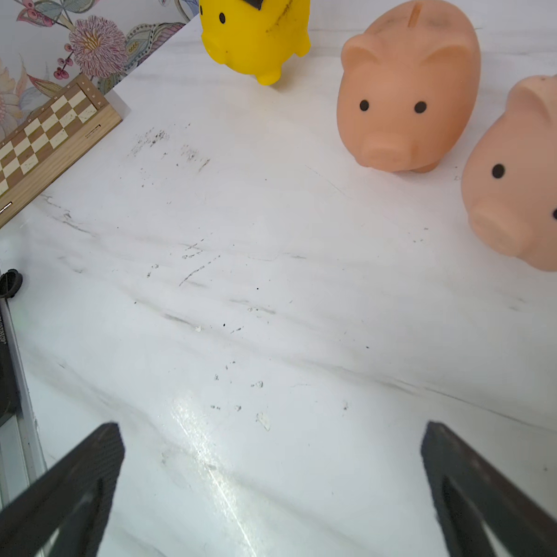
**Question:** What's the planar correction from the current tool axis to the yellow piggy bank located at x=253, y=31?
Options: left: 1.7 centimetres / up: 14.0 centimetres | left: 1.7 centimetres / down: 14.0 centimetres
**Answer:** left: 1.7 centimetres / up: 14.0 centimetres

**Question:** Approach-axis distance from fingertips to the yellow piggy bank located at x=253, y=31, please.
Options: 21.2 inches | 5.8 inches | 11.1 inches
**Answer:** 11.1 inches

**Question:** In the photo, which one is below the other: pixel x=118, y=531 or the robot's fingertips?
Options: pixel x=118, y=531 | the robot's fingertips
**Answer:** pixel x=118, y=531

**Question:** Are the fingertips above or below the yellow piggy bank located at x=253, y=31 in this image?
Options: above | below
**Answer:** below

